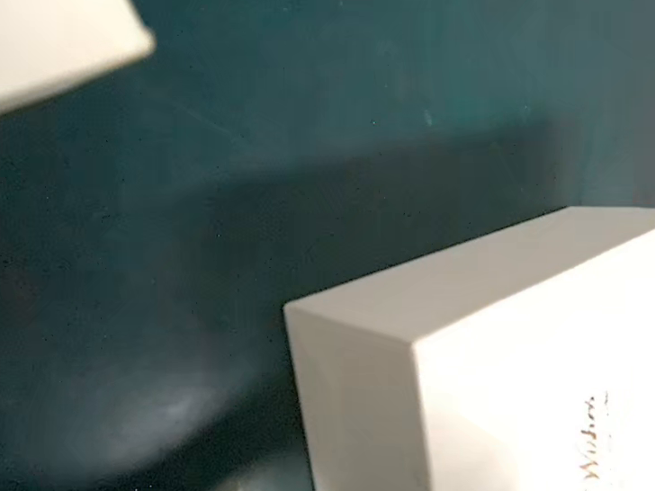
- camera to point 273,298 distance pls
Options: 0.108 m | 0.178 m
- 0.108 m
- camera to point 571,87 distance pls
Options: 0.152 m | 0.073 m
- 0.152 m
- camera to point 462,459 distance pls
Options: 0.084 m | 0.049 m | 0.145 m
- 0.084 m
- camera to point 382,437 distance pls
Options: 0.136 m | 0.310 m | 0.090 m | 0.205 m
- 0.090 m
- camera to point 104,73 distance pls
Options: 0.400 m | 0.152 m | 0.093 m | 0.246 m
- 0.093 m
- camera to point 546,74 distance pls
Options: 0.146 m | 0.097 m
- 0.146 m
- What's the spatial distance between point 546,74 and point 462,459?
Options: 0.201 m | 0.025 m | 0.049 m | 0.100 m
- 0.100 m
